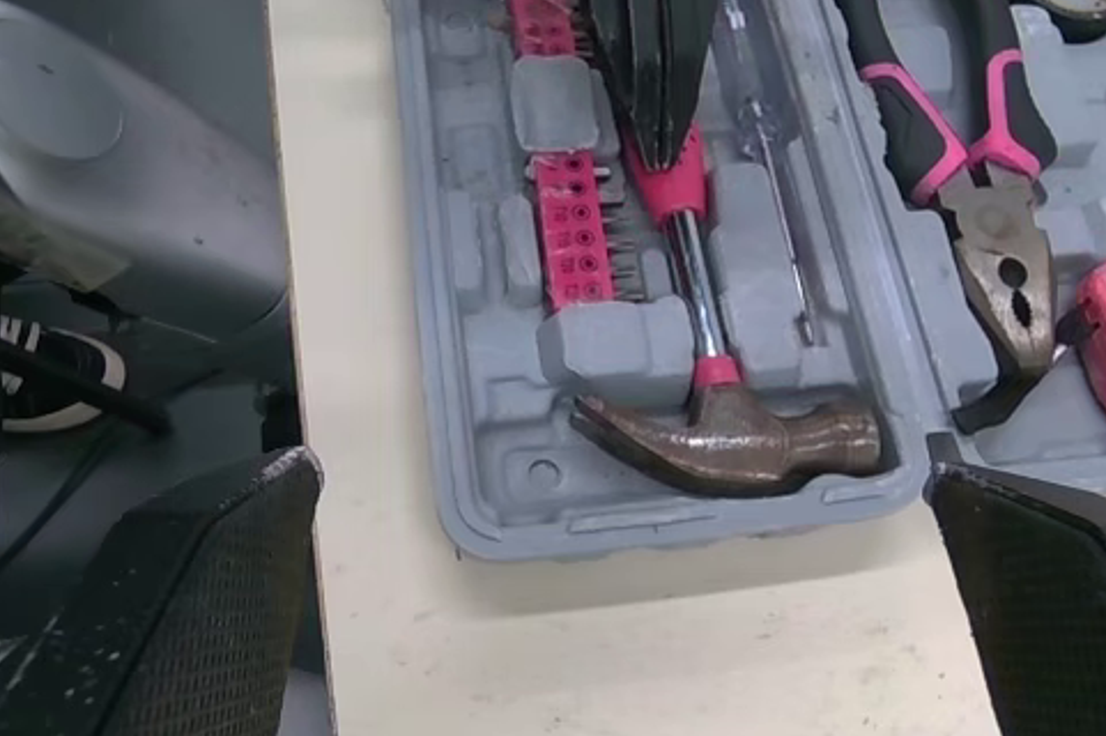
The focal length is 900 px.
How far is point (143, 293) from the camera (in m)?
0.37
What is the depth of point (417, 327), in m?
0.24
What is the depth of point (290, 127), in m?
0.26
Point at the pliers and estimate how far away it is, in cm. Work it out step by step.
Pixel: (978, 185)
Endpoints: (897, 181), (1051, 136)
Span in pixels = √((1051 − 897)² + (181 − 136)²) = 160 px
Physical span ≈ 4.7 cm
Depth = focal length × physical span ÷ span in pixels = 900 × 4.7 ÷ 160 = 26.4 cm
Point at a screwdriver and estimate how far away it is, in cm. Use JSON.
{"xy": [741, 86], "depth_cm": 26.2}
